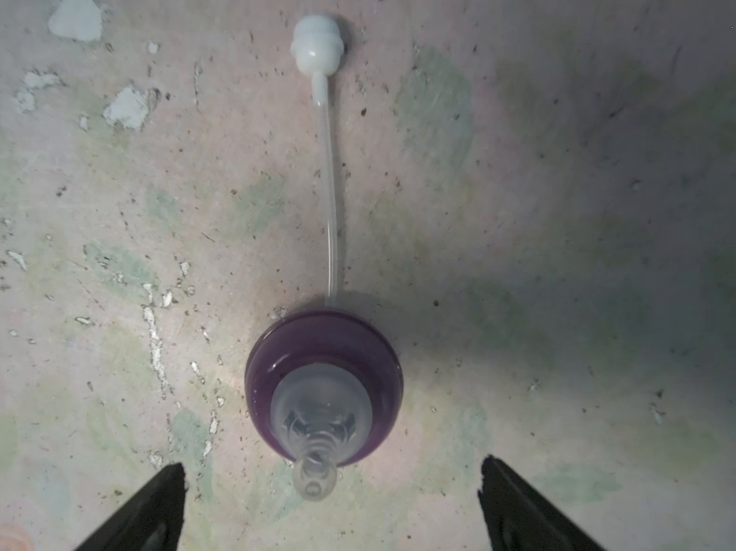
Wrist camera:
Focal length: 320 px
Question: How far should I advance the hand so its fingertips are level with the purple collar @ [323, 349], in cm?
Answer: 3.7 cm along the approach axis.

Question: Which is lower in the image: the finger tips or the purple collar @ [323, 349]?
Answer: In the image, the finger tips appear lower than the purple collar @ [323, 349].

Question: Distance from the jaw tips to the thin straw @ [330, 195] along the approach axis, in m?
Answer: 0.076 m forward.

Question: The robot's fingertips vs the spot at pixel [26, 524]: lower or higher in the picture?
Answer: The robot's fingertips are higher in the picture.

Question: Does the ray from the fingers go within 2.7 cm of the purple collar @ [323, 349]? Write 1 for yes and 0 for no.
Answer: 1

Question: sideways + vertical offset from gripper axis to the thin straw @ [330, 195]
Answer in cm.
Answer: You'd move 0.1 cm right and 6.2 cm up.

